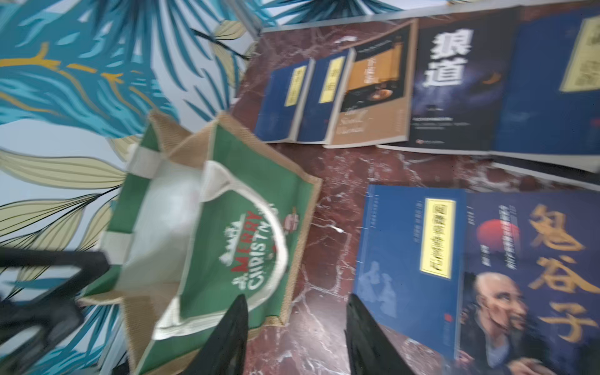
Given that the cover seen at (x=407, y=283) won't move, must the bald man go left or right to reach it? left
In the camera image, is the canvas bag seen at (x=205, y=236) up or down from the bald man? up
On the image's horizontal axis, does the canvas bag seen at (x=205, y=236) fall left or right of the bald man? left
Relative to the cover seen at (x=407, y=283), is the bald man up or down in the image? down
